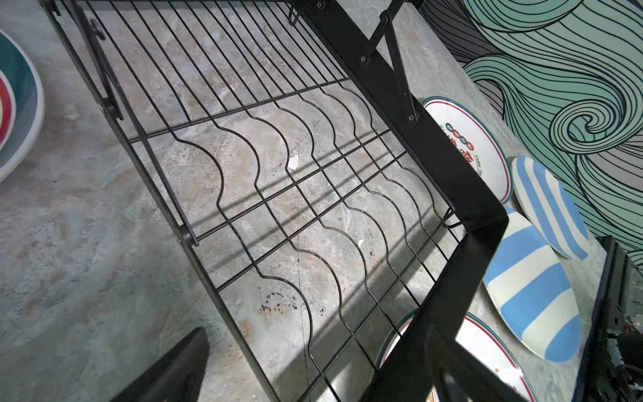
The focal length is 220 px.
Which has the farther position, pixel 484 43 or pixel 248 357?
pixel 484 43

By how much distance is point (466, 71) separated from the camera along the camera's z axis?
60.3 cm

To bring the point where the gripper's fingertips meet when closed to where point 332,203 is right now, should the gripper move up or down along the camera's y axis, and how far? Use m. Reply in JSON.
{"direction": "up", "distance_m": 0.052}

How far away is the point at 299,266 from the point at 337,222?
5.9cm

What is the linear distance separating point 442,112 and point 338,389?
436 millimetres

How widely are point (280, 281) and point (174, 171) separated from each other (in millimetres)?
128

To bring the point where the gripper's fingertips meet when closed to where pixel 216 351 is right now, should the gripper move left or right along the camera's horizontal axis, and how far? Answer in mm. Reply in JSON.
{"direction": "left", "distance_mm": 72}

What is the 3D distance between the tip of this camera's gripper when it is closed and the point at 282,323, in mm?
99

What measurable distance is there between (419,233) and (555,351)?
0.226 metres

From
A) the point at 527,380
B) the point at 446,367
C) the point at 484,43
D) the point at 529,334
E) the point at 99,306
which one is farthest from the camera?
the point at 484,43

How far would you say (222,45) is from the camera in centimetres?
26.3

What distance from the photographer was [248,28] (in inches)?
11.48

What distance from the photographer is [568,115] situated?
497 mm

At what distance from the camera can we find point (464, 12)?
1.866ft

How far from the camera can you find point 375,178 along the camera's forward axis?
0.277 metres

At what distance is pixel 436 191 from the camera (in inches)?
12.41

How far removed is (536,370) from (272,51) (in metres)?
0.492

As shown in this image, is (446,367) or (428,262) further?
(428,262)

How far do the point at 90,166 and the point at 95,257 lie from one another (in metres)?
0.068

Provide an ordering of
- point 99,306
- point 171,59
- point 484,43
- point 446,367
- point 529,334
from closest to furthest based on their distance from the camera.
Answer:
point 446,367, point 99,306, point 171,59, point 529,334, point 484,43

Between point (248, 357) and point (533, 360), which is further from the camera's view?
point (533, 360)

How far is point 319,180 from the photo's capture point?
0.243 m

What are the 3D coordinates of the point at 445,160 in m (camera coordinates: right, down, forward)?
(0.156, -0.051, 0.274)

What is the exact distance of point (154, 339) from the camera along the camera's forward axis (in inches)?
5.93

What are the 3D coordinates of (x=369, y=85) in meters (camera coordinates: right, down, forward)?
(0.070, -0.149, 0.298)

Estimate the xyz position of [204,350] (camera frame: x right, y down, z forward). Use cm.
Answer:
(-4.5, 5.4, 8.9)

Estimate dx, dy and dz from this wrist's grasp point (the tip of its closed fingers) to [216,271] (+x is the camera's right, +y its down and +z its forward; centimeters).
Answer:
(-8.0, -0.2, 8.3)
